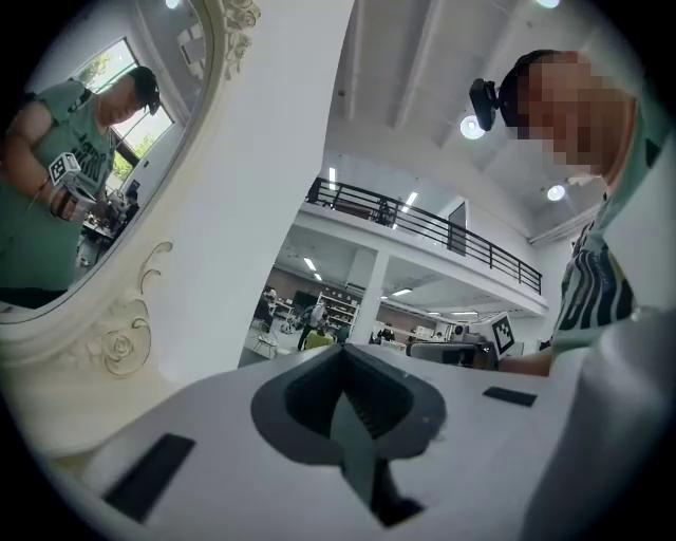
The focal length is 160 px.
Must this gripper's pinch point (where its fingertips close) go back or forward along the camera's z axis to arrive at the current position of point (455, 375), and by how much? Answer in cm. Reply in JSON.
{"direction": "back", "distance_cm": 5.9}

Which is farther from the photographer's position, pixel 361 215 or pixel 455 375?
pixel 361 215

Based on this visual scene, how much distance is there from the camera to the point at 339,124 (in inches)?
139.67

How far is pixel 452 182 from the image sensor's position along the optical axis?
353.0 cm

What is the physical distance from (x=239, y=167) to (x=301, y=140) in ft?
1.35

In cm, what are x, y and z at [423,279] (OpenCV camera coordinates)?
(188.5, 26.2, 337.3)

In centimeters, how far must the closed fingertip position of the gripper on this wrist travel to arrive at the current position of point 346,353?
1.7

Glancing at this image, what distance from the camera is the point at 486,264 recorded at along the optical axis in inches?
115.94

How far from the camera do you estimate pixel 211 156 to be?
250mm

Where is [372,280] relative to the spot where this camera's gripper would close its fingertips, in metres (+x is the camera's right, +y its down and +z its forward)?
(0.529, 0.155, 2.489)

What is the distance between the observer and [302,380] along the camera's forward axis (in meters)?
0.06

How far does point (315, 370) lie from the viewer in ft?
0.23

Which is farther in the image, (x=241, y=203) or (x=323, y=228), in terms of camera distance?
(x=323, y=228)

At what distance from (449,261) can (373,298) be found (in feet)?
5.46

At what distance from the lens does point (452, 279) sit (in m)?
2.75

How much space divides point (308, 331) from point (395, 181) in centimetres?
482.5

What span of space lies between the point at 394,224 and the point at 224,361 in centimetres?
329.1

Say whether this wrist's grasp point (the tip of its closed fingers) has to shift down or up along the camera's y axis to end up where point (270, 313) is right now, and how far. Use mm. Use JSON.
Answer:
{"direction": "down", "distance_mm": 1258}

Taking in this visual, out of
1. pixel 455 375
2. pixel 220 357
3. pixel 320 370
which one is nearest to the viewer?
pixel 455 375

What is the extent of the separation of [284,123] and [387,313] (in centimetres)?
556.6

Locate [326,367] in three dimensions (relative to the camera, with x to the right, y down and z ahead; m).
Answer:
(-0.007, 0.055, 0.080)

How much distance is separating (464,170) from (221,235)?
214.43 inches

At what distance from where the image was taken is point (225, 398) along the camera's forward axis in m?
0.04

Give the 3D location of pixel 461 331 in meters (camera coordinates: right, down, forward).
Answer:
(0.221, 0.116, 0.240)

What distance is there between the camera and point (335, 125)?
357.1 cm

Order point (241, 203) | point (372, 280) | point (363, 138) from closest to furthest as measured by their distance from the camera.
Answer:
point (241, 203)
point (372, 280)
point (363, 138)

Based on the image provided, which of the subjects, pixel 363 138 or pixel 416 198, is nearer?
pixel 363 138
